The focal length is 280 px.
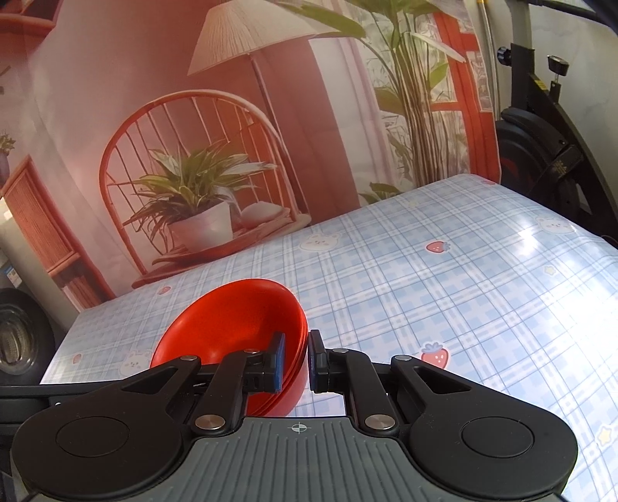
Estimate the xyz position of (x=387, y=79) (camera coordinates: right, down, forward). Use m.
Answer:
(0.180, -0.369, 0.453)

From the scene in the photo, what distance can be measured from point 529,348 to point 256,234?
1.760 feet

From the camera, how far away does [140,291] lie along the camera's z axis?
0.53m

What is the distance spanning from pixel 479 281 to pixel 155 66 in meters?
0.61

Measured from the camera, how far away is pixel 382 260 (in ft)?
1.14

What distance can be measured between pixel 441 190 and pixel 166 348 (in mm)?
465

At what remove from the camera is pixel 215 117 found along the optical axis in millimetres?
467

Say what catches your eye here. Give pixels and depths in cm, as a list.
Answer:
- red bowls (232, 324): 19.4 cm

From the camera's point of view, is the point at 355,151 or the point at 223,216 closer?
the point at 355,151

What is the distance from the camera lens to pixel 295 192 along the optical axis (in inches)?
22.90

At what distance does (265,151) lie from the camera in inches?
20.51

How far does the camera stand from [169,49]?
0.37m

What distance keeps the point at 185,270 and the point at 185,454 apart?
641 millimetres

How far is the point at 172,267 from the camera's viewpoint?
637 millimetres

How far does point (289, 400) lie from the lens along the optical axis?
0.13 metres

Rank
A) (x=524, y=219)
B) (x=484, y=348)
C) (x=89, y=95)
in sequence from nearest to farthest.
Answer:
(x=484, y=348) < (x=524, y=219) < (x=89, y=95)

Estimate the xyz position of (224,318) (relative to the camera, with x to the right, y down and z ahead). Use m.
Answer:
(-0.049, 0.034, 0.194)

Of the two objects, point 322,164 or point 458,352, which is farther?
point 322,164
